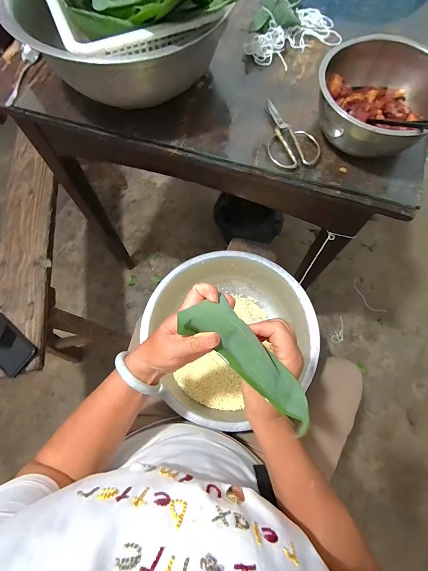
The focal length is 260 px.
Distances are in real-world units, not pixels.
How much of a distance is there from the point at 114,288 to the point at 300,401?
107.7 centimetres

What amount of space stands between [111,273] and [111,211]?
0.30m

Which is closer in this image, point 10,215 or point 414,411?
point 10,215

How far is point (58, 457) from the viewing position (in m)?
0.34

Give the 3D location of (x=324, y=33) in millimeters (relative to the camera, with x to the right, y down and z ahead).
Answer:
(213, -486, 511)

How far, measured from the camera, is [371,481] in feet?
3.07

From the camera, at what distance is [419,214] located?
131.9 centimetres

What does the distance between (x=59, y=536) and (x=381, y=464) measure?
3.742ft

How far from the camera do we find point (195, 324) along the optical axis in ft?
0.99

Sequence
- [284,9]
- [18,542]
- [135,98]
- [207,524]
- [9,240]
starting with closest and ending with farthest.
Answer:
[18,542] → [207,524] → [135,98] → [284,9] → [9,240]

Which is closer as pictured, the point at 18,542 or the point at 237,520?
the point at 18,542

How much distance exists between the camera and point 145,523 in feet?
0.76

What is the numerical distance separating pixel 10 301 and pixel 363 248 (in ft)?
4.28

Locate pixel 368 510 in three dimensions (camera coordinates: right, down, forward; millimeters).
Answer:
(533, 778, 916)

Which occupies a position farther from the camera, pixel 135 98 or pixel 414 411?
pixel 414 411

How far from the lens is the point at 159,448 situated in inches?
15.53

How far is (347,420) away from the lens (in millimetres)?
546

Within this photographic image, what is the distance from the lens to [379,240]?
1162 mm

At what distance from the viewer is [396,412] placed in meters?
1.01

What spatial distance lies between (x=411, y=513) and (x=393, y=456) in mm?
169

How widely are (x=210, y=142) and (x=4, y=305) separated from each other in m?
0.64

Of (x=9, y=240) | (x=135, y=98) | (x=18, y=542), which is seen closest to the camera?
(x=18, y=542)

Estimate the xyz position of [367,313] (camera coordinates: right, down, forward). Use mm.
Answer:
(667, 120, 1149)
